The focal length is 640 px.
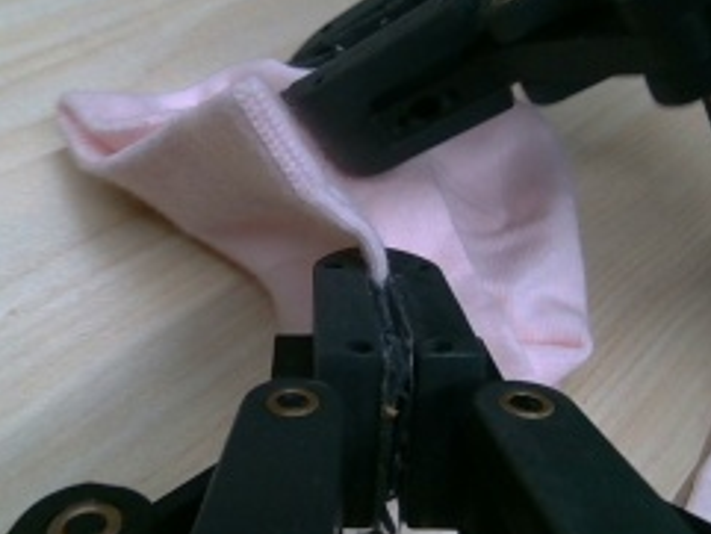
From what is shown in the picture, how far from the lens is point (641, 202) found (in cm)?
18.6

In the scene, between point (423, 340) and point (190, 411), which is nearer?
point (423, 340)

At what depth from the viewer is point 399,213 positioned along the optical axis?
11.9 centimetres

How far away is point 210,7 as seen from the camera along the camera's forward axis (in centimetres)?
15.7

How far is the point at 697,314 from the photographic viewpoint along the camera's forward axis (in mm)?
174

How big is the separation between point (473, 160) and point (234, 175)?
0.224 ft

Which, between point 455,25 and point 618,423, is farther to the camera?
point 618,423

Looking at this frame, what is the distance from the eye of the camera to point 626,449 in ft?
0.480

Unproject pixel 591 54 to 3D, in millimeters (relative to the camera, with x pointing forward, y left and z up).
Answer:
(97, -35, 31)

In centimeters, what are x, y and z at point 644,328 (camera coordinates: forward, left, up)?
(16.4, -7.2, -1.6)

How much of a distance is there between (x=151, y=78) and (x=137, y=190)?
4.0 cm

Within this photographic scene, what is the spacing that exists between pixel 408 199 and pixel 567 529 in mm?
76

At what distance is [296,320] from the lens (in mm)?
116

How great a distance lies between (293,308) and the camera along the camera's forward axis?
4.51 inches

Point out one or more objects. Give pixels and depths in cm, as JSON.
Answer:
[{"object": "held sock", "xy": [281, 184], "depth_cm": 9.4}]

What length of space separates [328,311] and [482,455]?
1.05 inches

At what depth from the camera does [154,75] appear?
142mm

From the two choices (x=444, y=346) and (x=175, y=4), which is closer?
(x=444, y=346)
